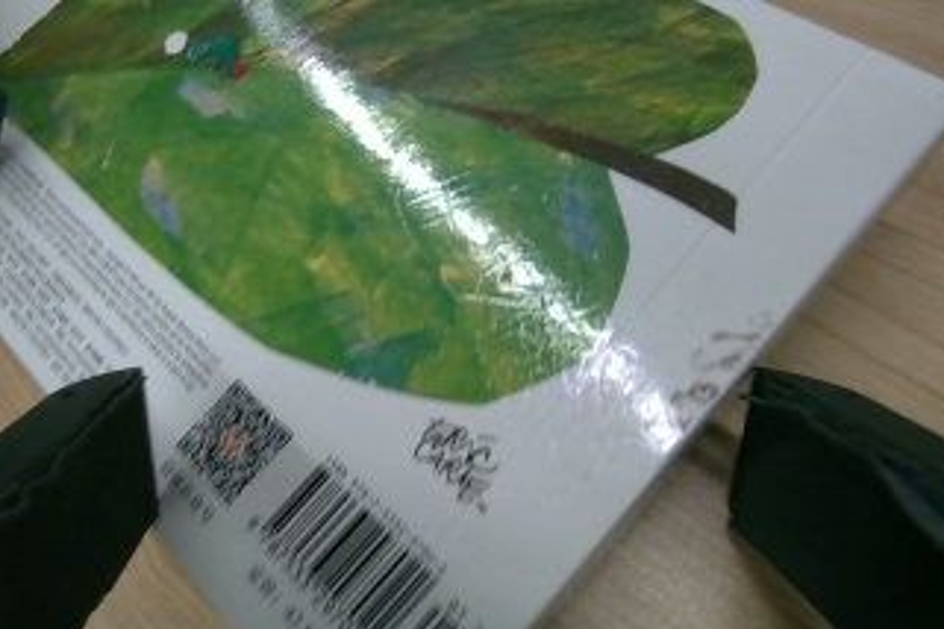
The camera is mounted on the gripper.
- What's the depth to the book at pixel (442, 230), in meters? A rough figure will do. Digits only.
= 0.09
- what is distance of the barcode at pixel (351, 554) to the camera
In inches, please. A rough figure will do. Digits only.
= 3
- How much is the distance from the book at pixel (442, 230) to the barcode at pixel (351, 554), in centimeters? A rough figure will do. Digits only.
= 5
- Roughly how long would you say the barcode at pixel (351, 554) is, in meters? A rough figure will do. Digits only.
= 0.02
